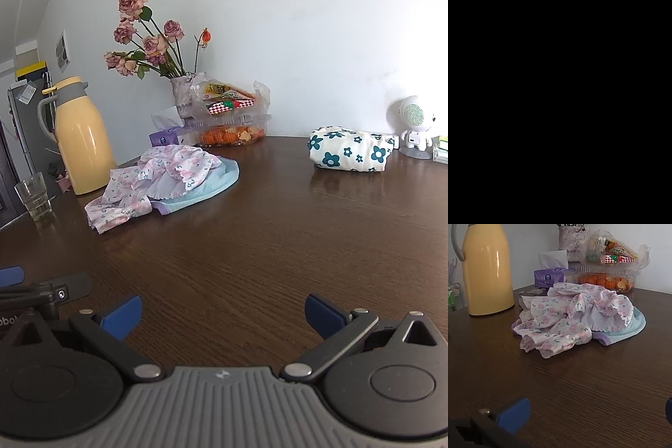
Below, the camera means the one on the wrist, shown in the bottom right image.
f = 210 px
* **3D distance between the light blue cloth at pixel (630, 330) and the crumpled pink floral garment at pixel (571, 314):** 0.114 m
* **range to the tissue box at pixel (549, 276):** 0.742 m
* **distance camera to point (493, 271):** 0.520 m
* **camera-to-crumpled pink floral garment at pixel (571, 314) distance:** 0.369 m
* **measured depth of the yellow thermos jug at pixel (487, 263):** 0.506 m
* **range to point (512, 250):** 1.157 m
